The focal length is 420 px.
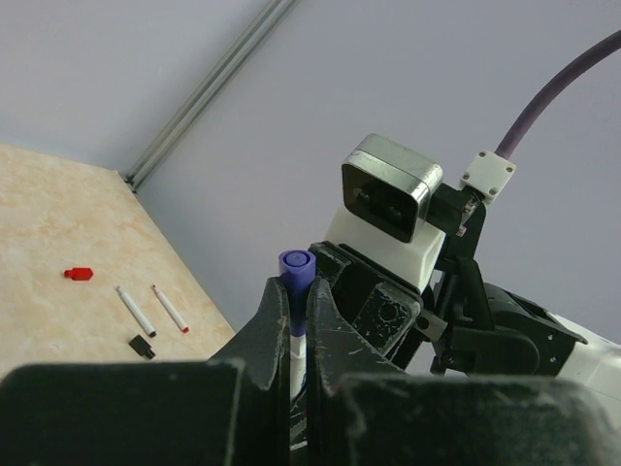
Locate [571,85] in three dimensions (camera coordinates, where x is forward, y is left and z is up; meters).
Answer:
(0.617, -0.382, 0.215)

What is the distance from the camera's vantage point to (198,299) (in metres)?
0.69

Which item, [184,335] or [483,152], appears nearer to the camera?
[483,152]

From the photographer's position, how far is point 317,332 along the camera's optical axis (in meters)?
0.09

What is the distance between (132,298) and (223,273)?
25.0 centimetres

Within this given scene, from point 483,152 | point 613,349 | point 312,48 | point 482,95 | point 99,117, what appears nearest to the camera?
point 483,152

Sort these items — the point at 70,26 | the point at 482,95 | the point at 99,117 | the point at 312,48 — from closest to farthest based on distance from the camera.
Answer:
the point at 70,26
the point at 482,95
the point at 99,117
the point at 312,48

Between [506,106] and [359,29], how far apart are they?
0.28 m

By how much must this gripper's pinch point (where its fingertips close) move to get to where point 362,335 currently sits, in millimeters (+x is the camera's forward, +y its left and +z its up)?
(43, -27, -27)

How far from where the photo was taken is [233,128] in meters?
0.81

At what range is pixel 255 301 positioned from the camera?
2.543 ft

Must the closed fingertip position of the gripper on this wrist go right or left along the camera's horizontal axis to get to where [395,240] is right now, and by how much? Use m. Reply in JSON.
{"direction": "right", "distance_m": 0.046}

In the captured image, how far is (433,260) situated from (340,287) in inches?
2.01

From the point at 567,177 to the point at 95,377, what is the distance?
27.81 inches

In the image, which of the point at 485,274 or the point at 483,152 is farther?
the point at 485,274

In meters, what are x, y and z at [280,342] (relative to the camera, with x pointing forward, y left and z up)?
(0.088, 0.006, -0.023)

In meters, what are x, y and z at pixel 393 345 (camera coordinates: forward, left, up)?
(0.189, -0.037, -0.050)

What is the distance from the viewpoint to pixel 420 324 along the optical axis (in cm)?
20.7

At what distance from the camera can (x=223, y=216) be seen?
810 millimetres

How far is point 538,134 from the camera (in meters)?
0.63

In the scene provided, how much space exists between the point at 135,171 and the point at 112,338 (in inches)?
18.74

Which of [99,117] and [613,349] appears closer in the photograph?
[613,349]

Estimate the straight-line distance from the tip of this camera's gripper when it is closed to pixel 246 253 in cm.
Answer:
65.1

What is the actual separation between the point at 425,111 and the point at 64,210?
1.891 feet

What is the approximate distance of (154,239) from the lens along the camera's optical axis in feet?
2.37

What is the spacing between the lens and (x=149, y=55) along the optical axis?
0.69m

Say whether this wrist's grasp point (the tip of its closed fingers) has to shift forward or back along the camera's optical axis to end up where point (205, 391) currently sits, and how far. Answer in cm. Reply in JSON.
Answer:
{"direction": "back", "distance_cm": 11.7}
